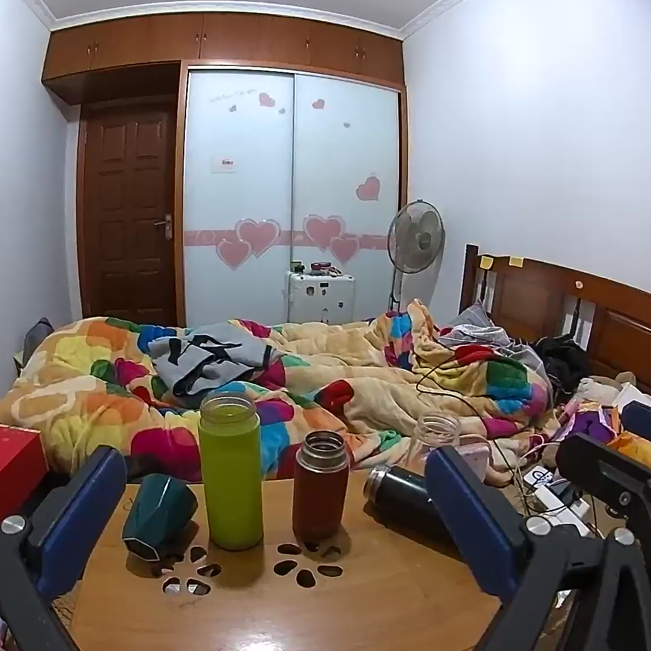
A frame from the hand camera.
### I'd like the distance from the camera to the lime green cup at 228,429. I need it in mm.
325 mm or so.

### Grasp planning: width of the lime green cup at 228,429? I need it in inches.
Probably around 2.4 in.

